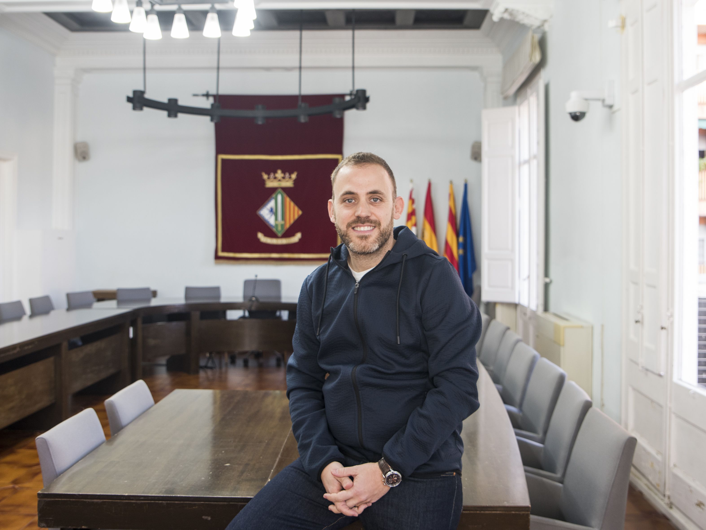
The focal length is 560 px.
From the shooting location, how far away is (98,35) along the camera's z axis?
7.89 m

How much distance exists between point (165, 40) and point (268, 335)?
4.52m

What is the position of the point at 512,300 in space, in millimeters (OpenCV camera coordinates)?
(1766, 393, 6166)

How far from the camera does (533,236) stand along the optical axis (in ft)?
19.2

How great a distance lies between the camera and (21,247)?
7342 millimetres

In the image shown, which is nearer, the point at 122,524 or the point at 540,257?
the point at 122,524

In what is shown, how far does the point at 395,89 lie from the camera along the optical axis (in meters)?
8.02

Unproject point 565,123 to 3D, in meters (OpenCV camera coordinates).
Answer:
(1.81, -1.20, 4.74)

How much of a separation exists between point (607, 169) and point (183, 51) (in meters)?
6.25

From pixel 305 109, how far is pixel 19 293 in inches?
176

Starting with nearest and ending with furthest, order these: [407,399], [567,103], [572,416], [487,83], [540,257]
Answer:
[407,399] → [572,416] → [567,103] → [540,257] → [487,83]

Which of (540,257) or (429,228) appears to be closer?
(540,257)

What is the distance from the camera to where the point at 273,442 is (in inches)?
78.0

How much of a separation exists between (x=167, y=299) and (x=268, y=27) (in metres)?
3.88

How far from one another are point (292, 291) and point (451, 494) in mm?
6875

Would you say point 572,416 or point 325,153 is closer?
point 572,416

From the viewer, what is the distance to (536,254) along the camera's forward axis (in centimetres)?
556

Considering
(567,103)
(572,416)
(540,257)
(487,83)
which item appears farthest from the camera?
(487,83)

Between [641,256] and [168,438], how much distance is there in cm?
270

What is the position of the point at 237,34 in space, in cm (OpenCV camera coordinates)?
(-81, -160, 391)

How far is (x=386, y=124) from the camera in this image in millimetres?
8041

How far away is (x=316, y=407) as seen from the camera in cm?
157

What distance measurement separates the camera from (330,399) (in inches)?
58.9
